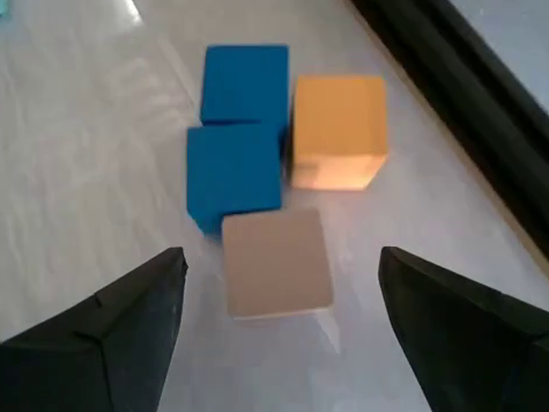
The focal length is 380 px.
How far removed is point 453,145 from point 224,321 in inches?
4.28

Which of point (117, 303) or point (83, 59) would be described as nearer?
point (117, 303)

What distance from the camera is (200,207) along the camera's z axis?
0.113 metres

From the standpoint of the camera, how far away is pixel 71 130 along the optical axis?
15.0cm

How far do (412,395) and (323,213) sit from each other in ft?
0.217

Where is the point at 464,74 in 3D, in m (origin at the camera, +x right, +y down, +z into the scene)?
(0.073, -0.051, 0.152)

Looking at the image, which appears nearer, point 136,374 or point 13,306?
point 136,374

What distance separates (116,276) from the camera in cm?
13.4

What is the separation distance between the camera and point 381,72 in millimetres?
160

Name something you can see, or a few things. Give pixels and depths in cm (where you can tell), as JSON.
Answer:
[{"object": "orange-yellow block", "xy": [338, 130], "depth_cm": 11.7}, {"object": "tan block", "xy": [274, 265]}]

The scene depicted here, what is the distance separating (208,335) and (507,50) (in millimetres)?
163

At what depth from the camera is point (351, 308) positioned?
13.2 cm

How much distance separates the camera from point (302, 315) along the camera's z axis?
13.1 centimetres

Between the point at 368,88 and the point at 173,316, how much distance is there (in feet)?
0.289

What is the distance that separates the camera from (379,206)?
14.3cm

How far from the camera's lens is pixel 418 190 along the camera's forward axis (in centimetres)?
14.5

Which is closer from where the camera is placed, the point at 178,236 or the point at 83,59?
the point at 178,236

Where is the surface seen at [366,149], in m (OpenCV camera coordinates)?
(0.028, -0.017, 0.116)
